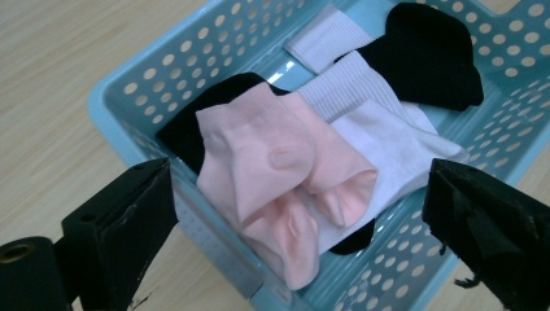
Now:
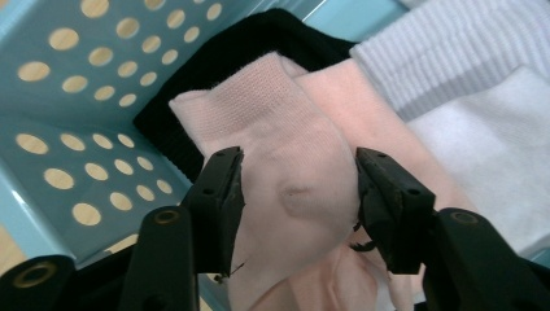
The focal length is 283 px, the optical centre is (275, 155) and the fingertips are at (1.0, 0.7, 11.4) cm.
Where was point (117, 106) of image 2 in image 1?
[151, 122]
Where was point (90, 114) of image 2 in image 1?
[138, 123]
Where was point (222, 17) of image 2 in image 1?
[217, 76]
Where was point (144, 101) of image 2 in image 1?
[165, 122]
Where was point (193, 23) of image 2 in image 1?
[203, 77]
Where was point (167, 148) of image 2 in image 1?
[180, 150]
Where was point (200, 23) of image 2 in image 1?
[206, 78]
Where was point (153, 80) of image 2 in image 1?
[174, 108]
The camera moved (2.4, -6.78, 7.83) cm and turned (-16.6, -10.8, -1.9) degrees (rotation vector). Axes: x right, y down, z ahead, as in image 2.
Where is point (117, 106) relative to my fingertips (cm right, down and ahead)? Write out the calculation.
Same point in image 1: (151, 122)
Lens distortion: small
Without the rotation = (151, 122) rotated by (16.6, 10.8, 1.9) degrees = (206, 35)
Disparity in x = 206 - 117 = 89 px
Pixels from centre = 206 - 275 = -69 px
Depth = (focal length * move right - pixels from centre * move ahead) / disparity = (283 * 2.4 - (-69) * 7.83) / 89 = (679.2 - (-540.27)) / 89 = 1219.47 / 89 = 13.7 cm
Right of the camera = (x - centre x) * depth / focal length = (117 - 275) * 13.7 / 283 = -7.6 cm
Down from the camera = (y - centre y) * depth / focal length = (106 - 155) * 13.7 / 283 = -2.4 cm
From the fingertips = (right, down, depth) - fingertips = (-7.6, -2.4, 13.7) - (1.0, 0.7, 11.4) = (-8.6, -3.1, 2.3) cm
Between the fingers? no
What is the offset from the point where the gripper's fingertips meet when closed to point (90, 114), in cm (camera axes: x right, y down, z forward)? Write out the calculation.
Same point in image 1: (138, 123)
Lens distortion: small
Without the rotation = (138, 123) rotated by (16.6, 10.8, 1.9) degrees = (194, 36)
Disparity in x = 194 - 90 = 104 px
Pixels from centre = 194 - 275 = -81 px
Depth = (focal length * move right - pixels from centre * move ahead) / disparity = (283 * 2.4 - (-81) * 7.83) / 104 = (679.2 - (-634.23)) / 104 = 1313.43 / 104 = 12.6 cm
Right of the camera = (x - centre x) * depth / focal length = (90 - 275) * 12.6 / 283 = -8.2 cm
Down from the camera = (y - centre y) * depth / focal length = (114 - 155) * 12.6 / 283 = -1.8 cm
From the fingertips = (right, down, depth) - fingertips = (-8.2, -1.8, 12.6) - (1.0, 0.7, 11.4) = (-9.2, -2.5, 1.2) cm
Between the fingers? no
